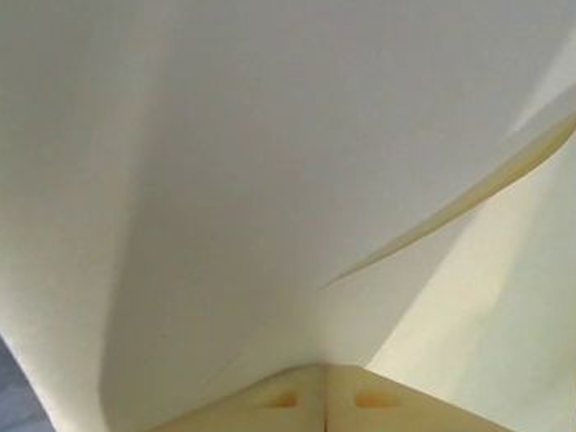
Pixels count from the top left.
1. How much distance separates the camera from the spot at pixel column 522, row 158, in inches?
4.1 in, roughly.
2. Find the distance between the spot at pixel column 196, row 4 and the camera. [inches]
Maybe 2.4 in.
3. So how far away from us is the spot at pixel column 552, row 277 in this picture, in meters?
Maybe 0.126 m.
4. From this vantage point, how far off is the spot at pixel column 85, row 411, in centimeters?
7.4 cm or so.
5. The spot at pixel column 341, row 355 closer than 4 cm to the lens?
no
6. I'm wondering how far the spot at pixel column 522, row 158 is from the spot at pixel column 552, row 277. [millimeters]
Estimated: 33 mm.
